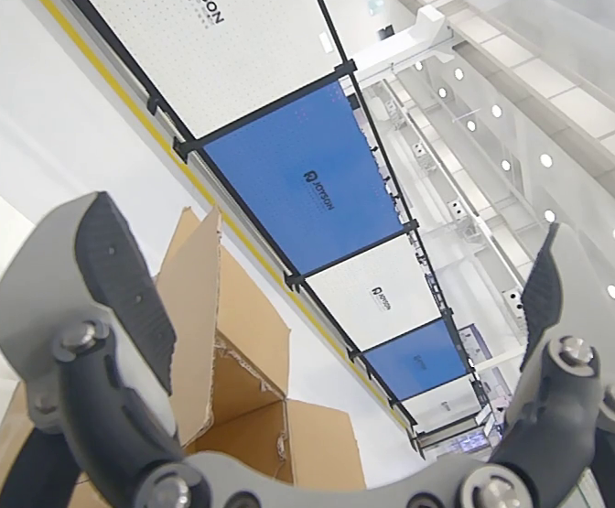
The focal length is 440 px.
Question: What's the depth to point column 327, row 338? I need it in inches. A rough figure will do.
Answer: 161in.

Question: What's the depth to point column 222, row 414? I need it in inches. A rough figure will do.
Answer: 27in.

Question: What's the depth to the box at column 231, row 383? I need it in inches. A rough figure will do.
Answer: 25in.

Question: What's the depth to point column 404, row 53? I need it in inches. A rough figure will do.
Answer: 286in.

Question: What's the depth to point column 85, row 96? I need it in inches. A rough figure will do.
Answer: 76in.

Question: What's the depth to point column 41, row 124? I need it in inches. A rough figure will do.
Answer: 63in.

